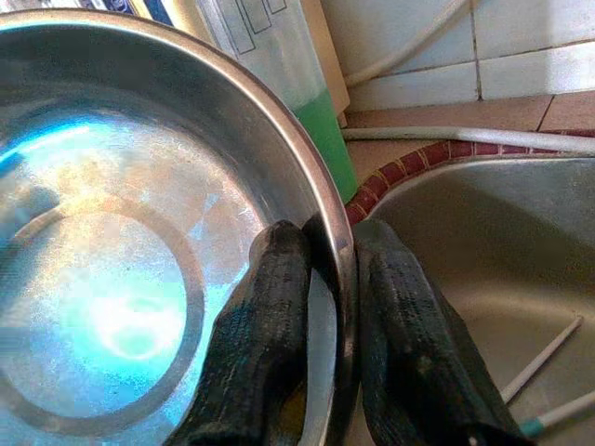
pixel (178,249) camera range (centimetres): 12.7
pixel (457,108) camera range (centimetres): 34.1
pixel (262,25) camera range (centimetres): 21.0
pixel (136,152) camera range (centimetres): 12.8
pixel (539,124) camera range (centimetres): 27.5
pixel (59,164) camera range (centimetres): 13.0
